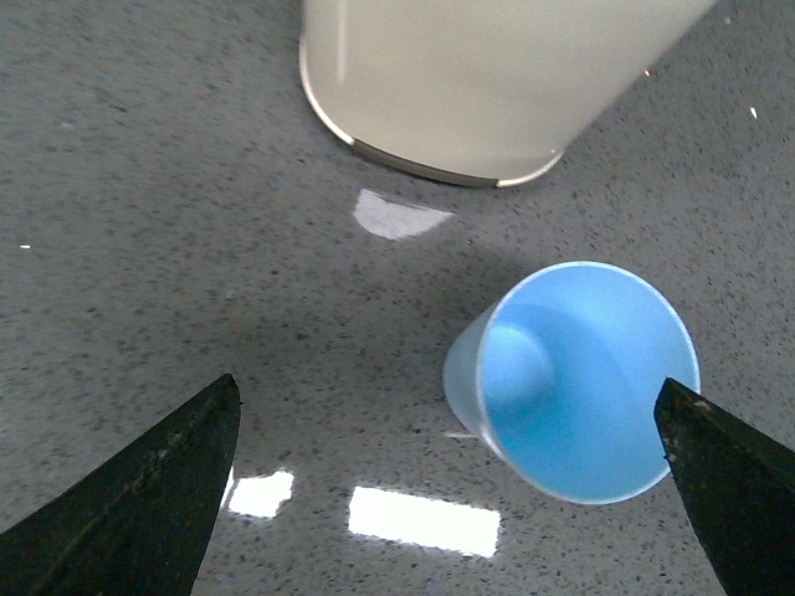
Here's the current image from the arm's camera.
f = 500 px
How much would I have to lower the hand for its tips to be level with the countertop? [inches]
5.1 inches.
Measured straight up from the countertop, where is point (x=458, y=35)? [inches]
4.0 inches.
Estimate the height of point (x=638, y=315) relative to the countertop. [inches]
2.8 inches.
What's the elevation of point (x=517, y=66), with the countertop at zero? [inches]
3.8 inches.
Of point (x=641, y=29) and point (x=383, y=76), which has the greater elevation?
Point (x=641, y=29).
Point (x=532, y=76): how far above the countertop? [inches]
3.7 inches.
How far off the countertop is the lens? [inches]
9.0 inches.
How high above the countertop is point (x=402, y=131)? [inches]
1.7 inches.
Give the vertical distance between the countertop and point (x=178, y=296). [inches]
0.0 inches.
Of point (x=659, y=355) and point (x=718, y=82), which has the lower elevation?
Point (x=718, y=82).
